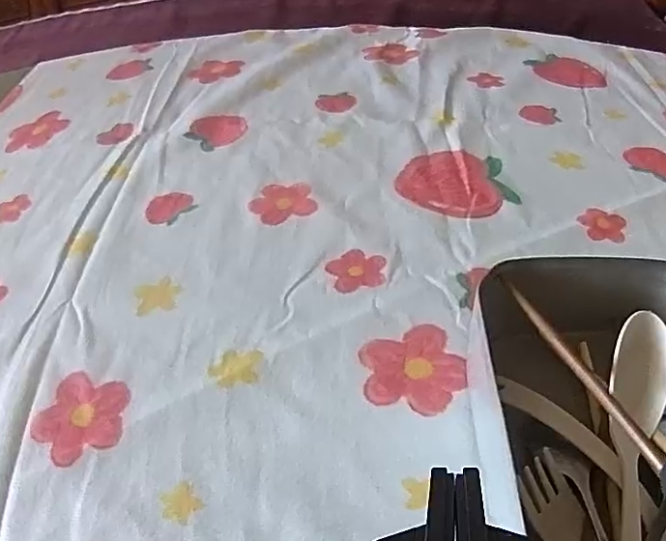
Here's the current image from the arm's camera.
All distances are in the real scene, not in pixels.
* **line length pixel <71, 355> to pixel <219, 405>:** 9.7 cm
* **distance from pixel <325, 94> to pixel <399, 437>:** 33.2 cm
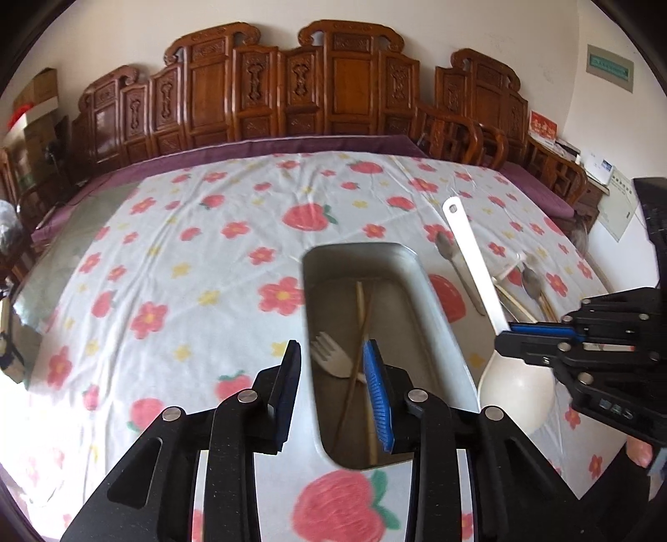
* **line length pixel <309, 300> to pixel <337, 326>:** 4.3 cm
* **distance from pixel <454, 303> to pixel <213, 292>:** 28.9 cm
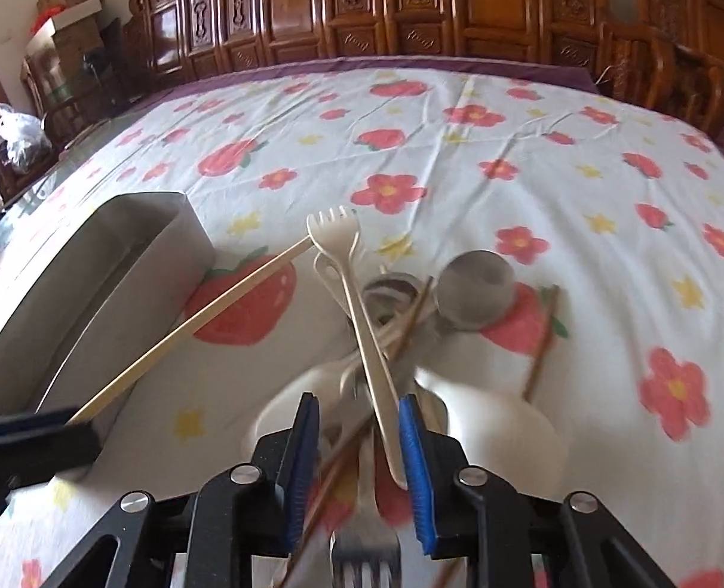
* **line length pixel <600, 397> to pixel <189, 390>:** 22.0 cm
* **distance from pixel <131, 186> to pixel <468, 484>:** 48.4 cm
